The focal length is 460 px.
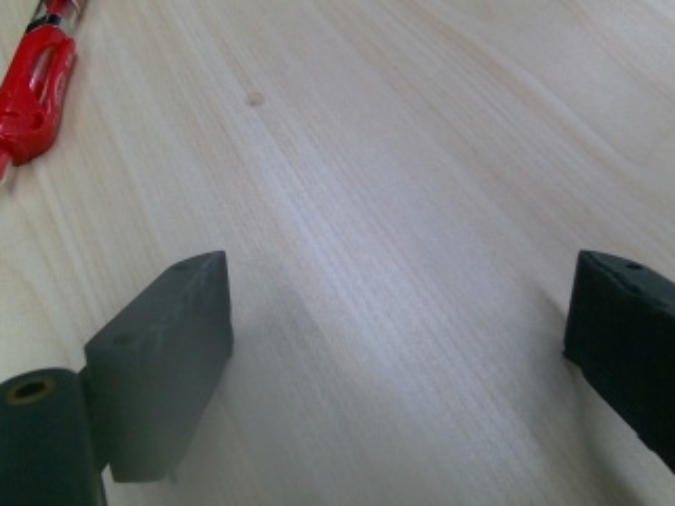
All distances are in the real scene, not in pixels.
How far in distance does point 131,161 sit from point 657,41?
0.572 ft

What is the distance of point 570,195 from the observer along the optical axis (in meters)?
0.12

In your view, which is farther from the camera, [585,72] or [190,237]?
[585,72]

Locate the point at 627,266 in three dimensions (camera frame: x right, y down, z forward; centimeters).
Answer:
(5.1, 0.2, 7.8)

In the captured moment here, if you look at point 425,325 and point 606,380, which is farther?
point 425,325

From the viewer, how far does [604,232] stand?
0.12 metres

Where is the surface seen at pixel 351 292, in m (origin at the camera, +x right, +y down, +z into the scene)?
(0.003, 0.009, 0.111)

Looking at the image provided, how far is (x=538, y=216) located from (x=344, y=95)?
0.07 m

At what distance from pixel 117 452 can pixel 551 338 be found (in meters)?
0.09

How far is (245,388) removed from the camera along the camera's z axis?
0.330 ft

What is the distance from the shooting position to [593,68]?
14.4 cm

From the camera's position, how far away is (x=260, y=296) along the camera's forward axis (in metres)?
0.11

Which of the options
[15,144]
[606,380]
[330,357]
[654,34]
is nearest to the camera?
[606,380]

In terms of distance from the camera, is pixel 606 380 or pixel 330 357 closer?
pixel 606 380

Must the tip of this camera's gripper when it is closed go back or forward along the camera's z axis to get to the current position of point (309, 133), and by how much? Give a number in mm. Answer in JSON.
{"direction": "forward", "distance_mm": 24}

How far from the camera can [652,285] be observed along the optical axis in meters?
0.07

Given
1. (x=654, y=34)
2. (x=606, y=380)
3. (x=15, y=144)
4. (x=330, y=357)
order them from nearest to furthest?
(x=606, y=380) < (x=330, y=357) < (x=15, y=144) < (x=654, y=34)

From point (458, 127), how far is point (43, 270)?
0.389ft

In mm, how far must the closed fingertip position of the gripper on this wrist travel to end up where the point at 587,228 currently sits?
53

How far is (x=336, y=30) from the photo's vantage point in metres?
0.16

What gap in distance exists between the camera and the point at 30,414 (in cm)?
5.5

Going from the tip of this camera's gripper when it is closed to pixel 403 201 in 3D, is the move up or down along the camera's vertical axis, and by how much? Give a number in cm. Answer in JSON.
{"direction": "up", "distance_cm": 2.0}

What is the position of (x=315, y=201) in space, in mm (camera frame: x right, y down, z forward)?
(-6, -14, 124)

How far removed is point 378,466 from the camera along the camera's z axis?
0.09 metres

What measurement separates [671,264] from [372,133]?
8.6 centimetres

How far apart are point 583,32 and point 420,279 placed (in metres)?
0.11

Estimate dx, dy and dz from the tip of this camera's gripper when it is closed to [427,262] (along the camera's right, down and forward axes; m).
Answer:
(0.008, -0.004, 0.001)
